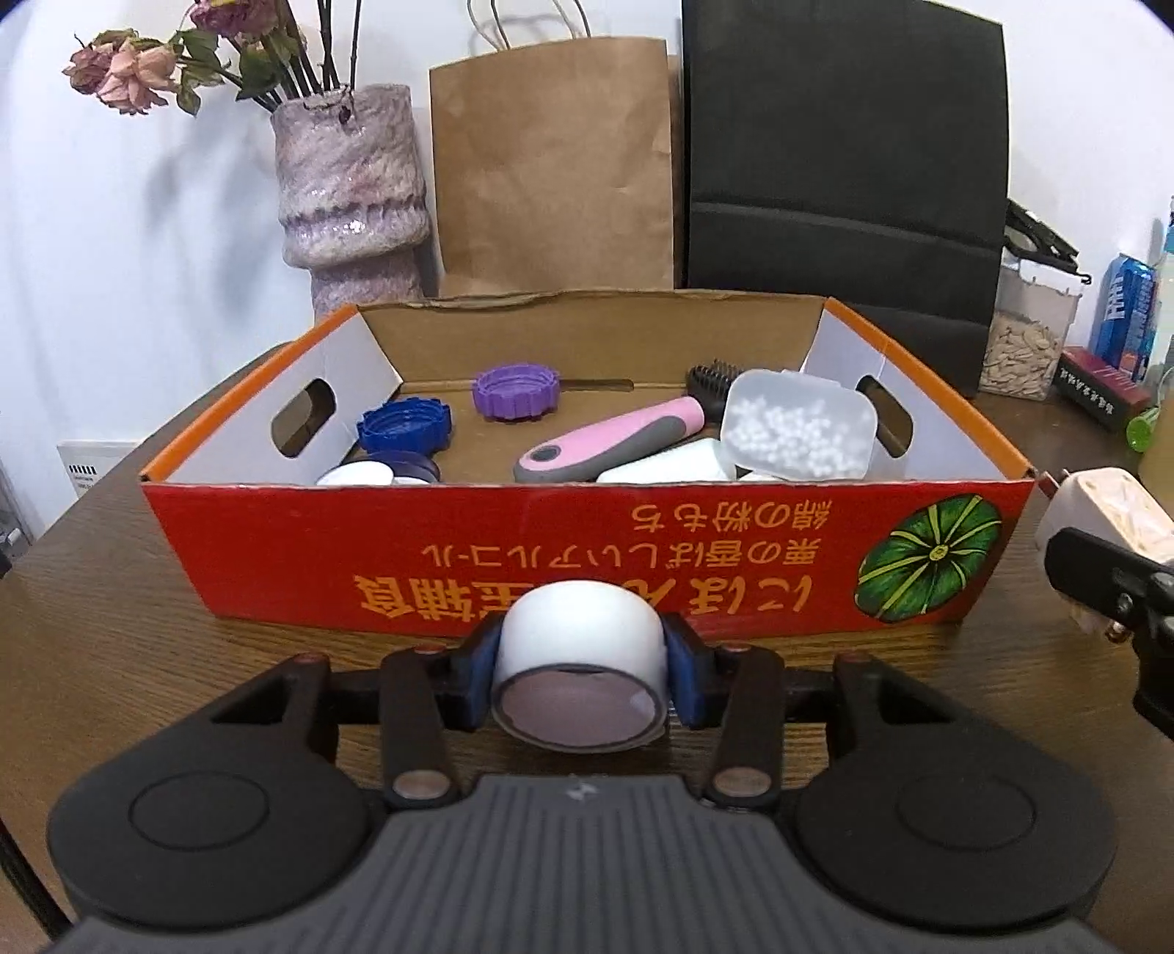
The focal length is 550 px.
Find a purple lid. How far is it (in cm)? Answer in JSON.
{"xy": [511, 392], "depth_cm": 32.2}
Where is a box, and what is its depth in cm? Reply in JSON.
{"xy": [743, 558], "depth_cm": 16.2}
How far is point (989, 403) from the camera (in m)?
0.36
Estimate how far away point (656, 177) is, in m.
0.37
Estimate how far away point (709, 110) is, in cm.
30.3
